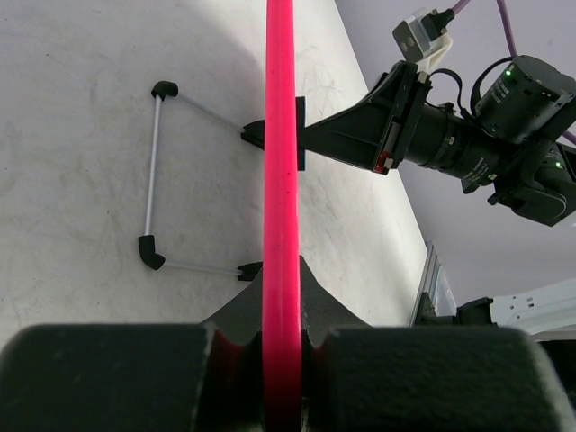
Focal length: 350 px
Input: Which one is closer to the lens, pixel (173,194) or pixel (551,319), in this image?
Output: pixel (173,194)
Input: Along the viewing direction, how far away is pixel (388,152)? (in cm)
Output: 32.9cm
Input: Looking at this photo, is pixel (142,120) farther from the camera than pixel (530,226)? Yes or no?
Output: no
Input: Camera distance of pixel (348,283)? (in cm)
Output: 49.4cm
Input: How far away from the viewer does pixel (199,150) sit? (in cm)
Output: 31.7cm
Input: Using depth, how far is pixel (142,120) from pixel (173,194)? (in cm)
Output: 6.3cm
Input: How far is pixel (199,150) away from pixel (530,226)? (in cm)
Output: 81.1cm
